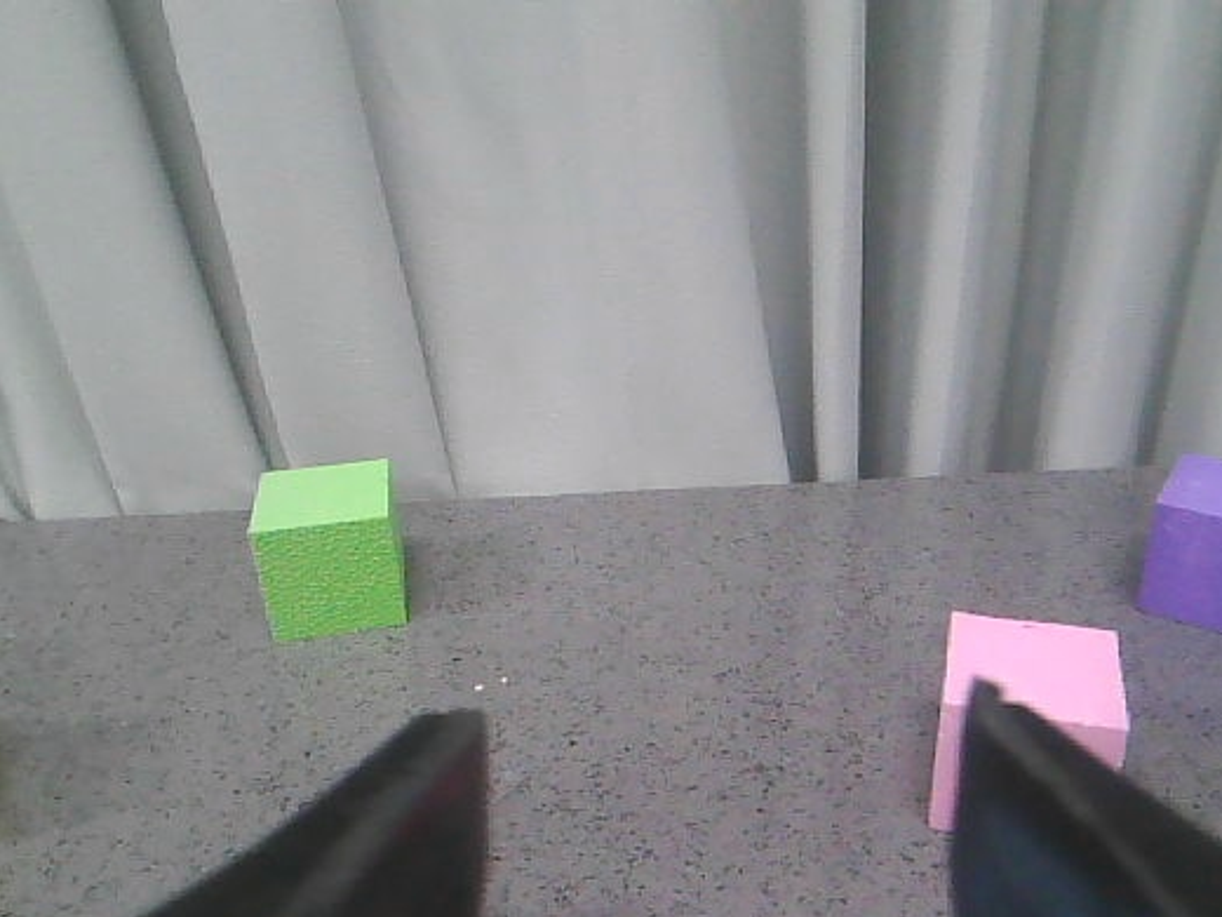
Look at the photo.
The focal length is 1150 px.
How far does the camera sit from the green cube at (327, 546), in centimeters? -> The green cube at (327, 546) sits about 52.7 cm away.
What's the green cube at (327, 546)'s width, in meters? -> It measures about 0.063 m.
